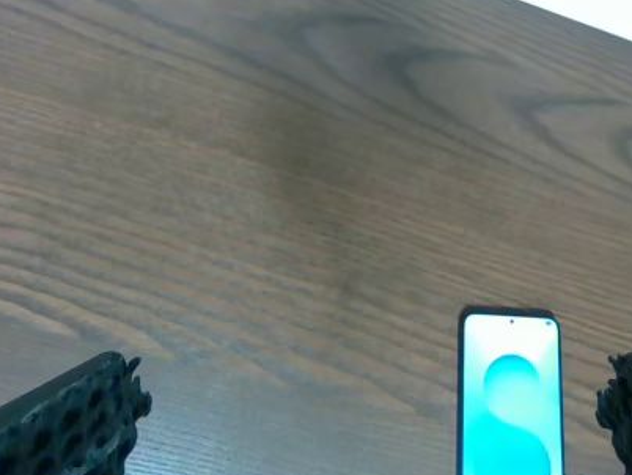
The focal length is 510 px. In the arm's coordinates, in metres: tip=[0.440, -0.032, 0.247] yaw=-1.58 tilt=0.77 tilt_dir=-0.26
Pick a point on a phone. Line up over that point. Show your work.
Phone: pixel (511, 445)
Going straight down, the gripper lands at: (273, 359)
Gap right in the image ≈ 0.163 m
Gap up in the image ≈ -0.056 m
Image right, in the arm's axes = (cos(yaw), sin(yaw)) = (cos(-1.58), sin(-1.58)) = (-0.009, -1.000)
Image up, in the arm's axes = (-sin(yaw), cos(yaw)) = (1.000, -0.009)
Move = gap right × image right + gap up × image up = 0.163 × (-0.009, -1.000) + (-0.056) × (1.000, -0.009) = (-0.057, -0.162) m
New position = tip + move = (0.440, -0.032) + (-0.057, -0.162) = (0.383, -0.194) m
Distance to move = √((-0.057)² + (-0.162)²) = 0.172 m
Lined up before the move (within 0.02 m)? 0.172 ≥ 0.02, so no
